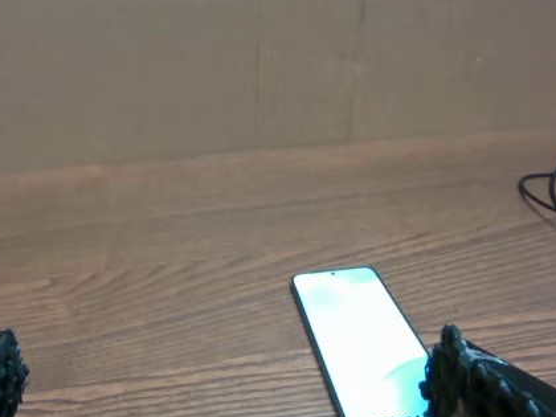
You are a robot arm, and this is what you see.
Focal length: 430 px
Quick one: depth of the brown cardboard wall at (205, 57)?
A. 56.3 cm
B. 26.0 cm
A

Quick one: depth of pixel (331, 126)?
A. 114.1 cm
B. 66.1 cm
B

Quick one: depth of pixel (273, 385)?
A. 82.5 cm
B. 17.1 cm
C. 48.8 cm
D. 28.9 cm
D

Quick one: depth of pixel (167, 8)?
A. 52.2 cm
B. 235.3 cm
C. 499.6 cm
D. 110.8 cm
A

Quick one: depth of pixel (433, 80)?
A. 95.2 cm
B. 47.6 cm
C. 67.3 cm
C

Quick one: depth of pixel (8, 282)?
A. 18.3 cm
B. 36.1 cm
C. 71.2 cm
B

